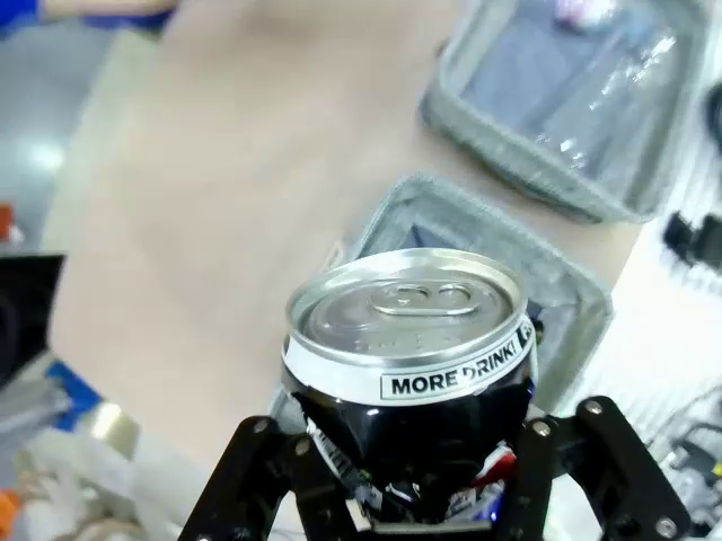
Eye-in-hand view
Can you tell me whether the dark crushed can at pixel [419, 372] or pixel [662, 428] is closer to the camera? the dark crushed can at pixel [419, 372]
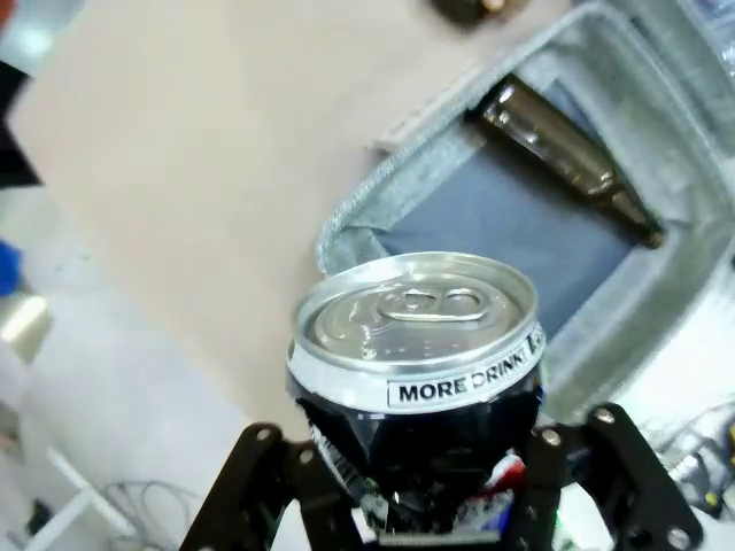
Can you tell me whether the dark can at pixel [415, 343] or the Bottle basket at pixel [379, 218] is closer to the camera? the dark can
